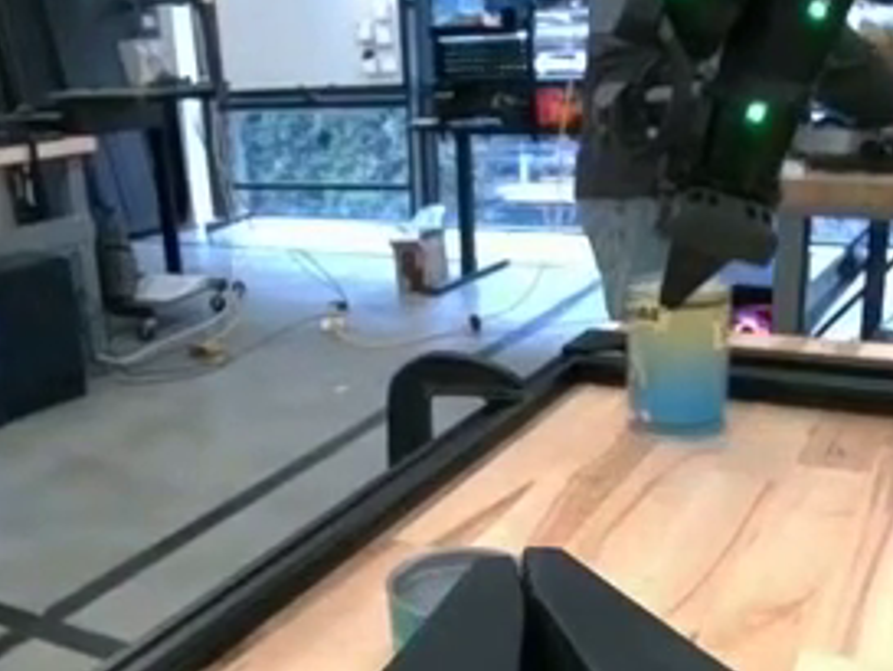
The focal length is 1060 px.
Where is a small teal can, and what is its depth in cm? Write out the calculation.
Pixel: (678, 338)
Edges: (629, 358), (727, 358)
Size in the image = 727 - 629 = 98 px
Real size ≈ 6.3 cm
Depth = focal length · real size / size in the image = 1060 · 6.3 / 98 = 68.1 cm
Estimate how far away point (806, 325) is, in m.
2.363
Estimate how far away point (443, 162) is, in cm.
530.0
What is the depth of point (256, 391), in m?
3.770
